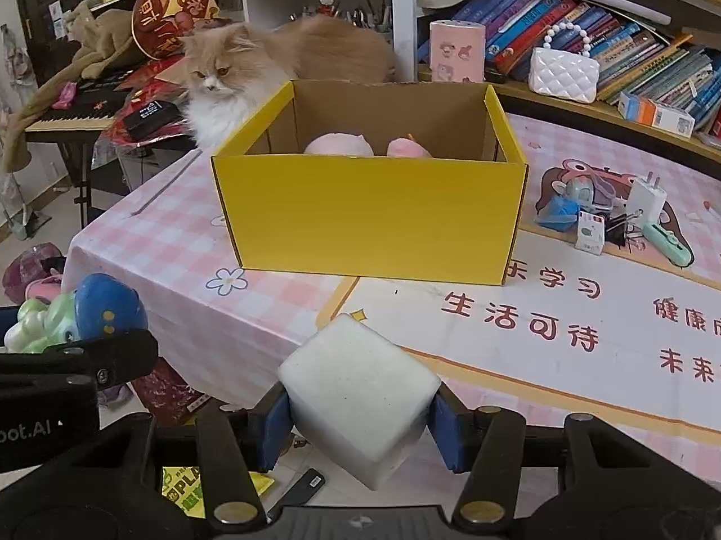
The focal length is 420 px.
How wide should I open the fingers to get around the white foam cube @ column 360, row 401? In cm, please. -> 4.9 centimeters
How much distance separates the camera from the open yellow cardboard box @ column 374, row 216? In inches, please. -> 12.7 inches
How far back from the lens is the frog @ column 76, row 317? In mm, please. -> 133 millimeters
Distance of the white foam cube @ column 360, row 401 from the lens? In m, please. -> 0.125 meters
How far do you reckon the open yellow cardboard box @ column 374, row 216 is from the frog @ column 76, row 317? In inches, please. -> 9.2 inches
